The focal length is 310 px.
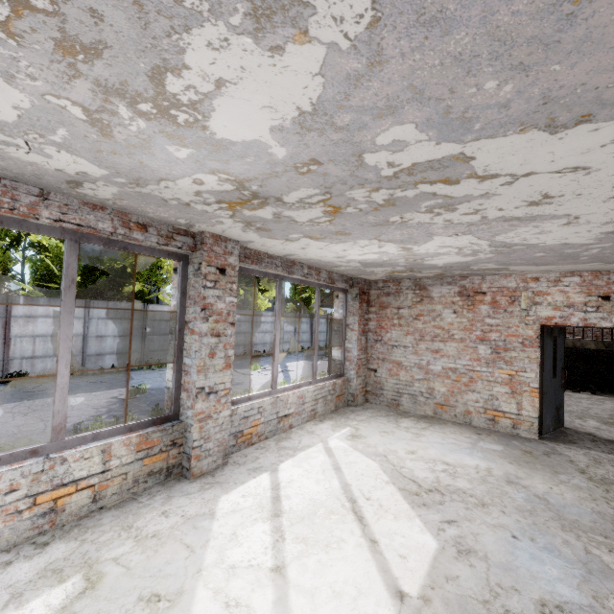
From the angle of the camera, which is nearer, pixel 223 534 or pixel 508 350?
pixel 223 534

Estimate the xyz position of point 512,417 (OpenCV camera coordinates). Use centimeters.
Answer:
(412, 222, 614)

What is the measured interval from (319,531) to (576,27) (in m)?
3.88

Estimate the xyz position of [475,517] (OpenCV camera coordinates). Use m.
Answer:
(1.87, 2.34, 3.41)

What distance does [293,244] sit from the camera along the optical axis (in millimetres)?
4527

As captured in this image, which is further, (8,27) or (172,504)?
(172,504)

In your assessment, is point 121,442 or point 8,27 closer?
point 8,27

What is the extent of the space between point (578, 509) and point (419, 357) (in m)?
3.86

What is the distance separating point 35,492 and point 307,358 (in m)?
22.8

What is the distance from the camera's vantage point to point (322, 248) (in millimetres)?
4750

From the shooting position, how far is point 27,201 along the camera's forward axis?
2730 mm

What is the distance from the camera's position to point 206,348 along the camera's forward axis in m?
4.04

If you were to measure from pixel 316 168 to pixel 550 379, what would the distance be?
689 cm

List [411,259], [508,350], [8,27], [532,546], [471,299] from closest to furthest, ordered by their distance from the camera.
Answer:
[8,27] → [532,546] → [411,259] → [508,350] → [471,299]

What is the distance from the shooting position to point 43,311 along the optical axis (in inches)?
567

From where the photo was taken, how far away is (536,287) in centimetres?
603

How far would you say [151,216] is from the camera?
3502 mm

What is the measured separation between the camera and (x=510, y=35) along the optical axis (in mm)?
1137

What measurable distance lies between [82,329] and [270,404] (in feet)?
49.0

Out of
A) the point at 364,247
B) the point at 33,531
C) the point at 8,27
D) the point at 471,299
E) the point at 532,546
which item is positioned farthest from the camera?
the point at 471,299

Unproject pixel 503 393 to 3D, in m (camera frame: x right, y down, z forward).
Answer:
(4.00, 1.77, 6.25)

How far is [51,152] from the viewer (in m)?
2.14

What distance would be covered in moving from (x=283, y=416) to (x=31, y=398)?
10.9m
